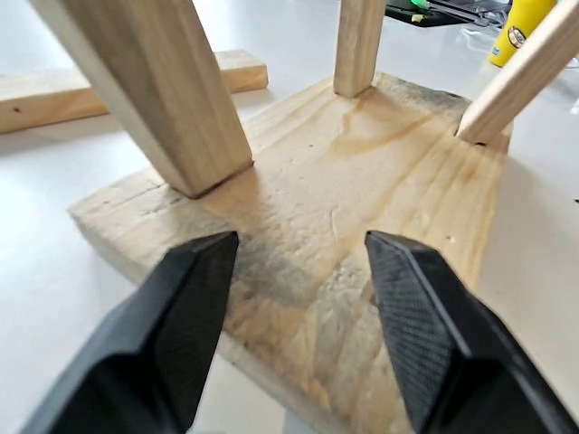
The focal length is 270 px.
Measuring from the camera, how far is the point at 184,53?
10.1 cm

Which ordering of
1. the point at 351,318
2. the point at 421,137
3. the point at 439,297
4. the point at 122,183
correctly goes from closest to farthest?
the point at 439,297 → the point at 351,318 → the point at 122,183 → the point at 421,137

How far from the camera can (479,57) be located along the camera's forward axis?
0.424 meters

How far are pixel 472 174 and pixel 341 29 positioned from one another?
0.132 m

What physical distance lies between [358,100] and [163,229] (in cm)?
17.5

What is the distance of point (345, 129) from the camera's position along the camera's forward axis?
17.9cm

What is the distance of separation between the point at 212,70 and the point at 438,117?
0.560 feet

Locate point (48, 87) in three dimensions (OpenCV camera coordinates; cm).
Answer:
(-15.3, -8.9, 16.9)

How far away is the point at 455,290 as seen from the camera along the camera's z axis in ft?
0.198

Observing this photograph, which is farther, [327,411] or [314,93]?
[314,93]

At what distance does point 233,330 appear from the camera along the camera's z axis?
85mm

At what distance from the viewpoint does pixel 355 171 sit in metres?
0.148

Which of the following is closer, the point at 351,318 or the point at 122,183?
the point at 351,318

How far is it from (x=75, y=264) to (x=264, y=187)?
86 mm

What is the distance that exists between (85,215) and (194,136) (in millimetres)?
53

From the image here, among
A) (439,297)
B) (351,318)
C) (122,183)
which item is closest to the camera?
(439,297)

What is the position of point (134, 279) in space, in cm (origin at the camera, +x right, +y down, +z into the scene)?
(-6.3, 2.0, 11.0)

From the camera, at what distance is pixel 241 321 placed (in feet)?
0.285

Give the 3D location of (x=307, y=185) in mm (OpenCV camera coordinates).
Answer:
(7, -22, 135)

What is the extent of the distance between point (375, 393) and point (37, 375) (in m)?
0.104

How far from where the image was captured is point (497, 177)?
0.530 ft

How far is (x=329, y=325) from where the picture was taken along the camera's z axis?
0.089 meters

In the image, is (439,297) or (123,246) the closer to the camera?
(439,297)
